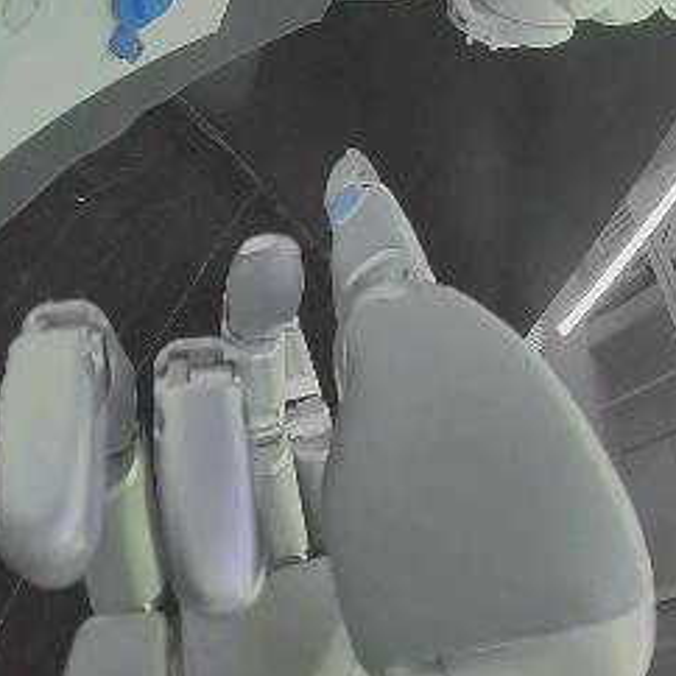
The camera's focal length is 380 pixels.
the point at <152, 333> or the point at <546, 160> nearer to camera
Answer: Weighing the point at <152, 333> against the point at <546, 160> for camera distance, the nearer is the point at <152, 333>.
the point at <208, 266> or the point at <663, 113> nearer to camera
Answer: Weighing the point at <208, 266> against the point at <663, 113> for camera distance, the nearer is the point at <208, 266>.
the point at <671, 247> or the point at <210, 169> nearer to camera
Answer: Weighing the point at <671, 247> against the point at <210, 169> for camera distance, the nearer is the point at <210, 169>.
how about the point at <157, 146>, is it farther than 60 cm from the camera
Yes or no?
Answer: Yes.
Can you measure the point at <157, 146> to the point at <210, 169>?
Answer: Between the point at <157, 146> and the point at <210, 169>, the distance is 13.7 cm.
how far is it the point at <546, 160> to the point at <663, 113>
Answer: A straight line from the point at <546, 160> to the point at <663, 113> would be 56.4 cm long.
